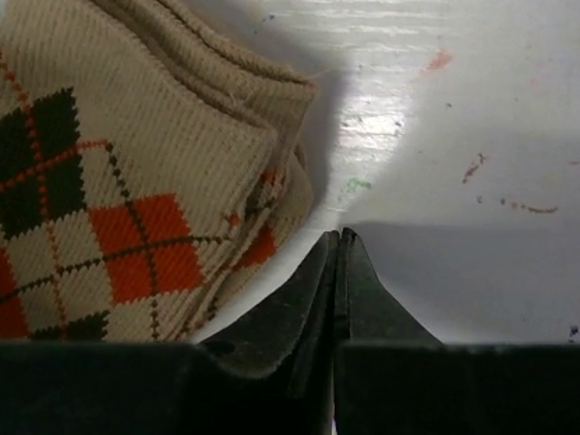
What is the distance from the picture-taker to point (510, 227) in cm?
13.1

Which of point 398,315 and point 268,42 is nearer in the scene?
point 398,315

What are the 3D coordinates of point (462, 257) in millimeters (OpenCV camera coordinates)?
(45, 10, 140)

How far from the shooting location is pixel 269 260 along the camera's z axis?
149mm

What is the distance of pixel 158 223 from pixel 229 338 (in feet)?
0.212

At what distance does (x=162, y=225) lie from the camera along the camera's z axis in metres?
0.141

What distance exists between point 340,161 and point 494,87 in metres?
0.043

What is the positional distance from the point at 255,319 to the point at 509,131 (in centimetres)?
7.3

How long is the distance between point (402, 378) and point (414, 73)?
0.104m

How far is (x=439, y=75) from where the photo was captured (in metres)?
0.123

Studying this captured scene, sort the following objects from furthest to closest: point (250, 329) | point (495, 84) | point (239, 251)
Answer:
point (239, 251) → point (495, 84) → point (250, 329)

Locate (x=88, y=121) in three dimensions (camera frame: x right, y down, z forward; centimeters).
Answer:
(-4.8, -2.3, 13.8)

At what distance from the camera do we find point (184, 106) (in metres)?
0.121

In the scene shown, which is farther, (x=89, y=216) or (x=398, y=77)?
(x=89, y=216)

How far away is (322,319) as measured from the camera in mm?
92

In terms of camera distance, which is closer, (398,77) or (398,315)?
(398,315)

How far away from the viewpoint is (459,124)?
0.412 feet

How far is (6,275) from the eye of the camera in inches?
6.94

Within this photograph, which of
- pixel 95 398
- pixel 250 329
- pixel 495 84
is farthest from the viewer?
pixel 495 84

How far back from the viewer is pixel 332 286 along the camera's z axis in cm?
10.7

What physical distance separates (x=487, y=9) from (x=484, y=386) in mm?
103

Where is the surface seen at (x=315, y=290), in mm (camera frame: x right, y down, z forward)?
(5, 14, 104)

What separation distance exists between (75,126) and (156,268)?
0.135 feet
